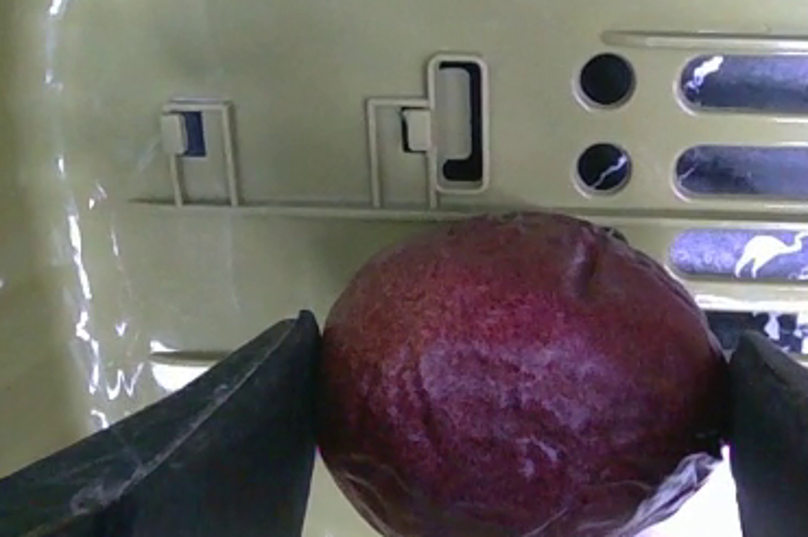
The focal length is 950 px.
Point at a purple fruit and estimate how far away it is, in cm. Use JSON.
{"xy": [523, 363], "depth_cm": 12.2}
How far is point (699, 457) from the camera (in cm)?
13.1
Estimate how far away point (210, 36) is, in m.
0.164
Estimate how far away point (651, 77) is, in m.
0.163
